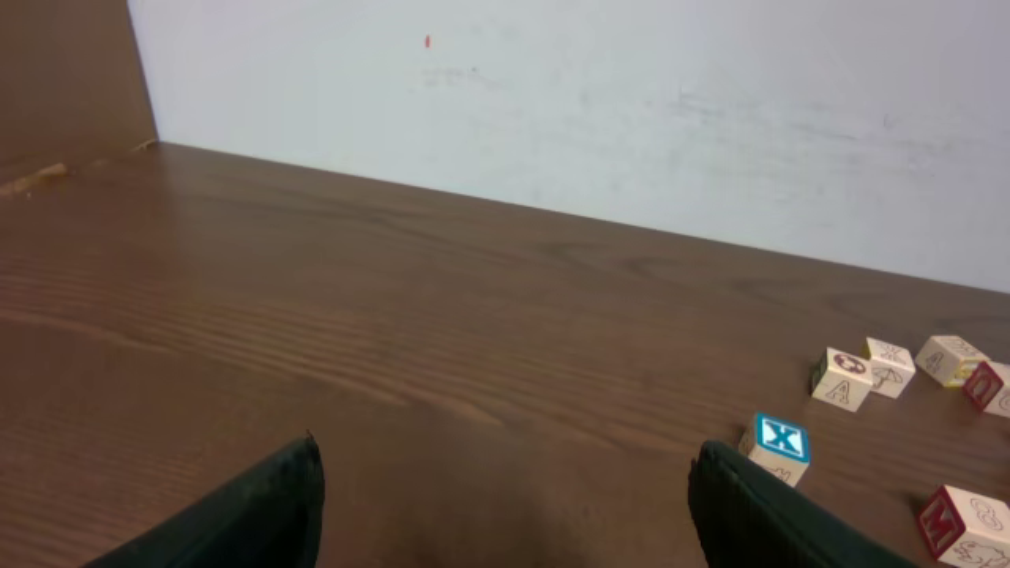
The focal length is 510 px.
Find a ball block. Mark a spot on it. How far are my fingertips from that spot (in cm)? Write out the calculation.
Where the fingertips would meet: pixel (503, 466), depth: about 9.5 cm
Ball block: pixel (840, 376), depth: about 36.3 cm
Ahead = object depth - fingertip depth = 36.3 - 9.5 = 26.8 cm
Right of the fingertips: about 23.7 cm
Down from the fingertips: about 3.1 cm
Straight-line distance = sqrt(ahead^2 + right^2 + down^2) = sqrt(26.8^2 + 23.7^2 + 3.1^2) = 35.9 cm
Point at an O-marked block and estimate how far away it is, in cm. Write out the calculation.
Location: (987, 392)
Opposite edges: (986, 362), (986, 411)
Size in the image = 411 - 362 = 49 px
Real size: about 3.7 cm
Depth = focal length * real size / size in the image = 510 * 3.7 / 49 = 38.5 cm
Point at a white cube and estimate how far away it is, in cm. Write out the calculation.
Location: (892, 368)
Opposite edges: (879, 393), (893, 346)
Size in the image = sqrt((893 - 879)^2 + (393 - 346)^2) = 49 px
Real size: about 3.7 cm
Depth = focal length * real size / size in the image = 510 * 3.7 / 49 = 38.5 cm
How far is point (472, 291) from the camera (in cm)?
44.6
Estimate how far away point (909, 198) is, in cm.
53.6
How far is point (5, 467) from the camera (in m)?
0.258
